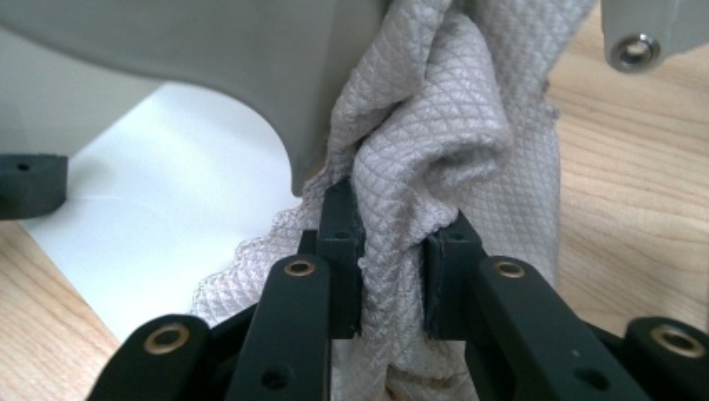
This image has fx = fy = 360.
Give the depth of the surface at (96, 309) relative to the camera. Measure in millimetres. Approximately 114 millimetres.
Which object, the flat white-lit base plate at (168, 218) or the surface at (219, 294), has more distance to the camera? The flat white-lit base plate at (168, 218).
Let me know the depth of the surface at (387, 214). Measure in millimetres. Approximately 80 millimetres.
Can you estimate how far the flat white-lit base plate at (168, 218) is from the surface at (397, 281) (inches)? Approximately 3.4 inches.
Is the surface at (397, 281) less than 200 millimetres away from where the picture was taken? Yes.
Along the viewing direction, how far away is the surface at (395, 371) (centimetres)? Approximately 8.7 centimetres.
